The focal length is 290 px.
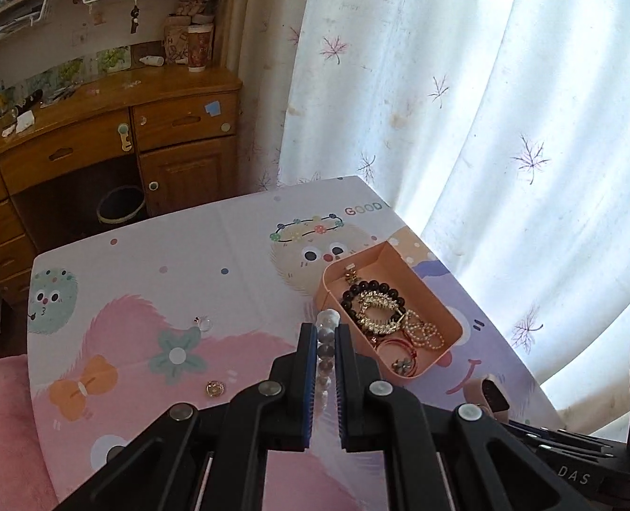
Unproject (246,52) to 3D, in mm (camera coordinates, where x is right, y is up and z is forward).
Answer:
(-221, 631, 723)

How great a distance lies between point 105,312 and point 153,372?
11.5 cm

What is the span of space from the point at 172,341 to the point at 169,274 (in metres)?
0.104

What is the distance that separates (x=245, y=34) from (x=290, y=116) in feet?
1.406

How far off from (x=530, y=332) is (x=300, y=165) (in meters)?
0.604

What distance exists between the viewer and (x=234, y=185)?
3.436 feet

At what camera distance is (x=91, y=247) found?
366mm

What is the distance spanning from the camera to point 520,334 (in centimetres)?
36.3

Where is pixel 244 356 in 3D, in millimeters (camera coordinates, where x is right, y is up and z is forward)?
(-84, -118, 319)

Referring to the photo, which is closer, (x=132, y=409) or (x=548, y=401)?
(x=132, y=409)

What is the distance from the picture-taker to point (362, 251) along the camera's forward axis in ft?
1.320

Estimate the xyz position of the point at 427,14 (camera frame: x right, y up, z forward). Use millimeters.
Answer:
(169, 372, 305)

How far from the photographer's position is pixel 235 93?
780mm

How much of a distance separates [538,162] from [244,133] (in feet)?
2.788

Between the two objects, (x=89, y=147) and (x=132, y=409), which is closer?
(x=132, y=409)

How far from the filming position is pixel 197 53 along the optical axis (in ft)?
2.529

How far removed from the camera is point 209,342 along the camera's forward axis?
1.056 feet

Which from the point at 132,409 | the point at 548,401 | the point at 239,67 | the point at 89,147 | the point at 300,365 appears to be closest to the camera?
the point at 300,365

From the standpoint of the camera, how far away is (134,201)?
1034 millimetres

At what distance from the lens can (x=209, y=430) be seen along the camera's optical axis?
6.2cm

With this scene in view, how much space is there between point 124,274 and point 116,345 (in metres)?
0.112

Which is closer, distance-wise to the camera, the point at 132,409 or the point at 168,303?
the point at 132,409

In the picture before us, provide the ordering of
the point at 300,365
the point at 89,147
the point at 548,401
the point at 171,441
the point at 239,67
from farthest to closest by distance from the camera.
the point at 239,67
the point at 89,147
the point at 548,401
the point at 300,365
the point at 171,441
